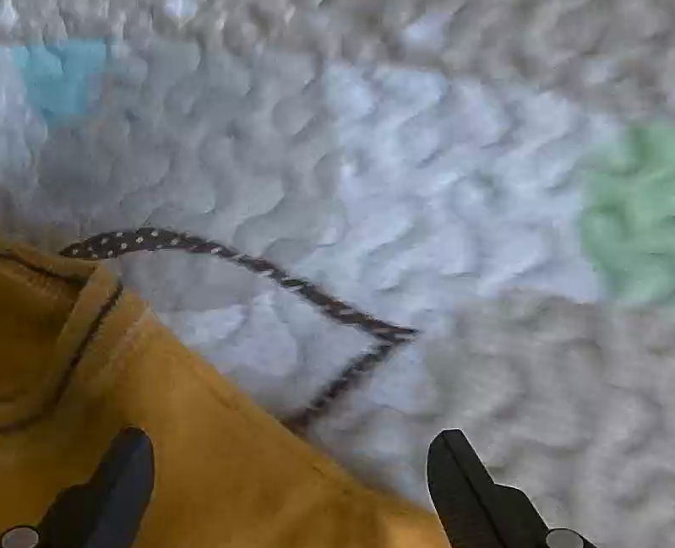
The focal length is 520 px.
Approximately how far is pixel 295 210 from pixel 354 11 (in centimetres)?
7.8

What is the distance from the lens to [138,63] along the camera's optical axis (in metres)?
0.202

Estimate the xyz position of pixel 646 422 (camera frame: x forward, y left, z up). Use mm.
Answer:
(143, -101, -46)

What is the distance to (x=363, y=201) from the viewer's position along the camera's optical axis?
7.59 inches

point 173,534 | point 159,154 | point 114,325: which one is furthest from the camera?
point 159,154

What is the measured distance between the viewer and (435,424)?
0.517 feet

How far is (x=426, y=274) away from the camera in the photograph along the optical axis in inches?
7.15

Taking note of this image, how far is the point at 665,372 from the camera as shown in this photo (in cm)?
14.7

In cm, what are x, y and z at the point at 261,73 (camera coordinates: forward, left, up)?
(19.2, 2.8, 7.8)

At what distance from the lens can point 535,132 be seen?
0.170 meters

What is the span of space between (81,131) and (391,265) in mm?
153

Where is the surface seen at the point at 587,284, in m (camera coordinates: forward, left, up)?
(0.166, -0.086, -0.003)

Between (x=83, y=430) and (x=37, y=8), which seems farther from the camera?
(x=37, y=8)

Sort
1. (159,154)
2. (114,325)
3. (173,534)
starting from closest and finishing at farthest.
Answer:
1. (173,534)
2. (114,325)
3. (159,154)

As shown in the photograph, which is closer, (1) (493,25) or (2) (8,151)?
(1) (493,25)

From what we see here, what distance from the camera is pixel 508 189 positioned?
0.588 feet

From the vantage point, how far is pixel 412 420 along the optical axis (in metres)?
0.159

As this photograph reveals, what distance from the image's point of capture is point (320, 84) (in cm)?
18.8

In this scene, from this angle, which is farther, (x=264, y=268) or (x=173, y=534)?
(x=264, y=268)

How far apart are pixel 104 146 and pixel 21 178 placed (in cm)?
4.9

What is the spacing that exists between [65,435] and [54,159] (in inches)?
5.21

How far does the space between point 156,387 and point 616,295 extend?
15.8 cm

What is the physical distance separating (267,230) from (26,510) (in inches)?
5.29
